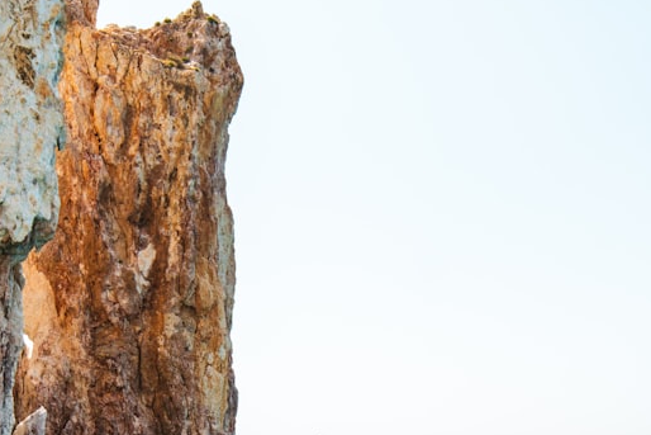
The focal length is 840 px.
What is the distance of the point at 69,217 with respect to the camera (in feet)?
182

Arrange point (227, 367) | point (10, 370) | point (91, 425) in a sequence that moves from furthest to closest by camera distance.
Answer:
point (227, 367), point (91, 425), point (10, 370)

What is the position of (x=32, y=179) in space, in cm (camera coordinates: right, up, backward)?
(-1448, 189, -4035)

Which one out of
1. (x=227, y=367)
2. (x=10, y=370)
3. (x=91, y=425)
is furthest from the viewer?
(x=227, y=367)

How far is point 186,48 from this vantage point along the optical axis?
65723 millimetres

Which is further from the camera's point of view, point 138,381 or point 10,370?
point 138,381

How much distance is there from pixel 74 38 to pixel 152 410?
26.5 m

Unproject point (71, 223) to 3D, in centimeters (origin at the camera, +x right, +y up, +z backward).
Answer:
(-1716, -42, -5533)

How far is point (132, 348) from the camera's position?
5504 cm

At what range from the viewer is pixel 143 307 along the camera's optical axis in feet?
187

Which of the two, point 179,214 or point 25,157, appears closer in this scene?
point 25,157

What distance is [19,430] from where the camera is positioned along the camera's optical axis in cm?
4113

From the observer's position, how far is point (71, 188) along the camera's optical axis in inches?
2174

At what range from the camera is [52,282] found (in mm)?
53554

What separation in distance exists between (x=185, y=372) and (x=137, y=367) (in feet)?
11.3

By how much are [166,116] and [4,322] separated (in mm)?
24295

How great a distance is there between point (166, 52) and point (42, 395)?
29502mm

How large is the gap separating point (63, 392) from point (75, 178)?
14.5 meters

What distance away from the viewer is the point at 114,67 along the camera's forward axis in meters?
58.8

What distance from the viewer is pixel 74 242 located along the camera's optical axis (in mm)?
54832

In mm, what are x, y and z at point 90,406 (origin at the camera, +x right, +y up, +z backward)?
(-14738, -11836, -51067)

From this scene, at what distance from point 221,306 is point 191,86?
16.2m

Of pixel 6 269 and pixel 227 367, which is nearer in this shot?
pixel 6 269
